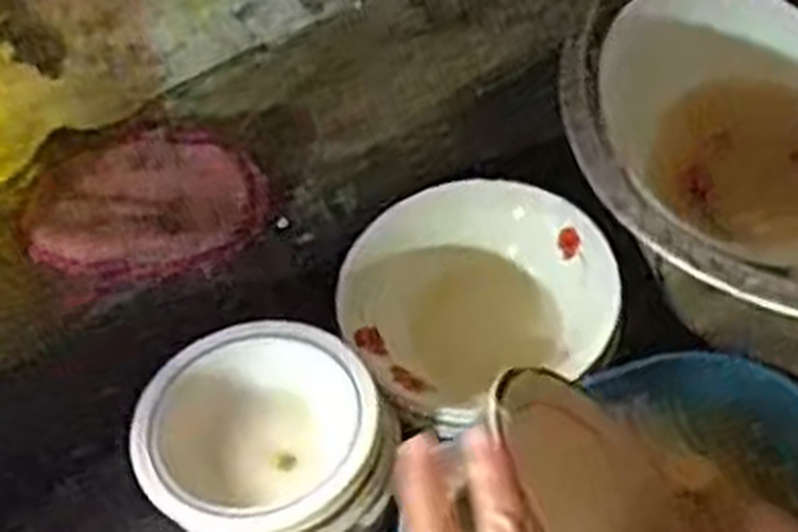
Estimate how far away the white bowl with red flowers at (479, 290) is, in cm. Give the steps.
Edge pixels: (335, 301), (623, 301)
Physical size ~ 15.6 cm
Size in pixels = 623 - 335 = 288 px
Focal length ~ 1130 px
Depth = focal length * physical size / size in pixels = 1130 * 15.6 / 288 = 61.2 cm
